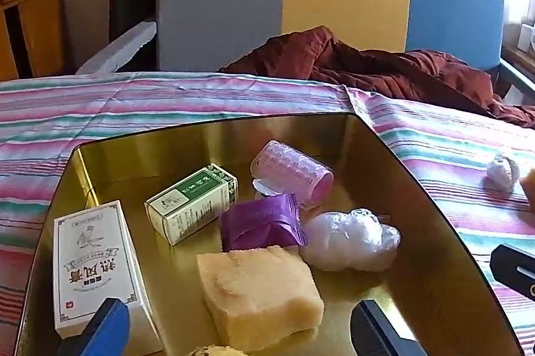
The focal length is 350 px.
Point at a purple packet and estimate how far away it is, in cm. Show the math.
Location: (264, 222)
Edge pixels: (220, 225), (299, 218)
Size in pixels = √((299 − 220)² + (225 − 218)²) = 79 px
Physical size ≈ 5.9 cm
Depth = focal length × physical size / size in pixels = 350 × 5.9 / 79 = 26.1 cm
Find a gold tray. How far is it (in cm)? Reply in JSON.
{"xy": [435, 295], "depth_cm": 21.9}
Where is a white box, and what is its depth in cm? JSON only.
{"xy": [95, 262], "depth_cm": 18.8}
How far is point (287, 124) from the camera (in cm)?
32.1
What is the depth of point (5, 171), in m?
0.356
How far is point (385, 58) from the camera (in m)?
0.576
